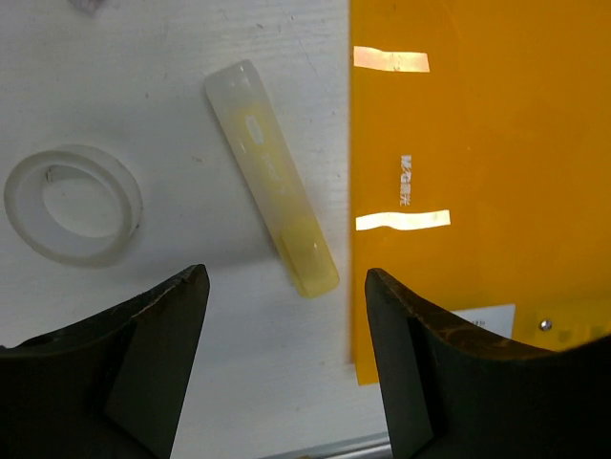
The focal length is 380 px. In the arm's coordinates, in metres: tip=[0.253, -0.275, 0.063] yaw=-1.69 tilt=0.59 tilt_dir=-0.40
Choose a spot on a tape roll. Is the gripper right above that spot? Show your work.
Tape roll: at (55, 243)
Spot straight below the gripper: (273, 243)
Error right in the image ≈ -0.097 m
Error up in the image ≈ 0.006 m
Image right, in the arm's axes = (cos(yaw), sin(yaw)) = (cos(-1.69), sin(-1.69)) = (-0.119, -0.993)
Image up, in the arm's axes = (-sin(yaw), cos(yaw)) = (0.993, -0.119)
Move = error right × image right + error up × image up = -0.097 × (-0.119, -0.993) + 0.006 × (0.993, -0.119) = (0.018, 0.096) m
Target = tip + move = (0.253, -0.275) + (0.018, 0.096) = (0.271, -0.179) m
Distance to move = √(0.018² + 0.096²) = 0.098 m
Lined up (within 0.02 m)? 0.098 ≥ 0.02, so no
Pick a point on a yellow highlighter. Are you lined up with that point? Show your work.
Yellow highlighter: at (234, 90)
Spot straight below the gripper: (273, 243)
Error right in the image ≈ -0.016 m
Error up in the image ≈ 0.071 m
Image right, in the arm's axes = (cos(yaw), sin(yaw)) = (cos(-1.69), sin(-1.69)) = (-0.119, -0.993)
Image up, in the arm's axes = (-sin(yaw), cos(yaw)) = (0.993, -0.119)
Move = error right × image right + error up × image up = -0.016 × (-0.119, -0.993) + 0.071 × (0.993, -0.119) = (0.072, 0.007) m
Target = tip + move = (0.253, -0.275) + (0.072, 0.007) = (0.325, -0.268) m
Distance to move = √(0.072² + 0.007²) = 0.072 m
Lined up (within 0.02 m)? 0.072 ≥ 0.02, so no
